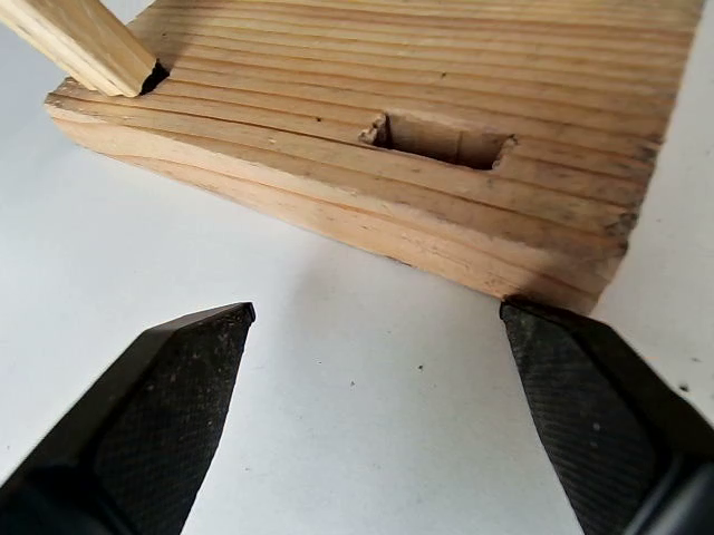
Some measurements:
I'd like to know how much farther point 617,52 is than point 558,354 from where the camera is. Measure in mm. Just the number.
24
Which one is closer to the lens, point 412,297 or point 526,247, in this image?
point 526,247
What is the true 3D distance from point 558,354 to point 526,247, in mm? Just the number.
23
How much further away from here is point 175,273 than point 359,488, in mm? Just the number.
42
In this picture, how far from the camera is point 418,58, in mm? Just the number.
108
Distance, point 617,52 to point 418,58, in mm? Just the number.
56
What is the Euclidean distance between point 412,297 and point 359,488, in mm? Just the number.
55
